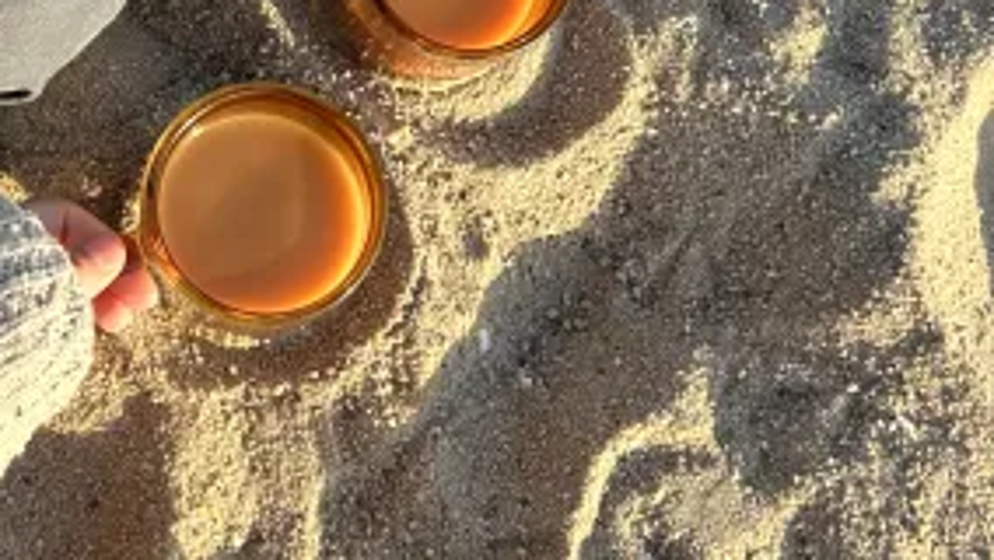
[request] Compute the depth of the tea in mug at (264,204) in camera coordinates. Measure in inches. Digits only.
[reply] 38.5
[request] Quick one: is the mug rim at (197,117) under 2.2 inches wide? Yes or no?
[reply] No.
[request] What does the tea in mug at (264,204) measure across in inches? Digits only.
[reply] 3.2
